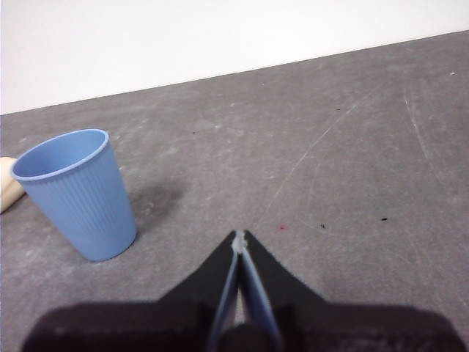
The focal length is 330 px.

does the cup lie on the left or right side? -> left
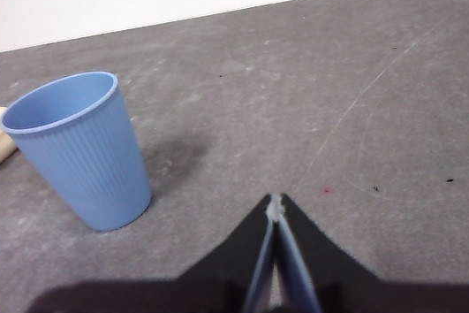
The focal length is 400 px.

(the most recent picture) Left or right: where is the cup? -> left
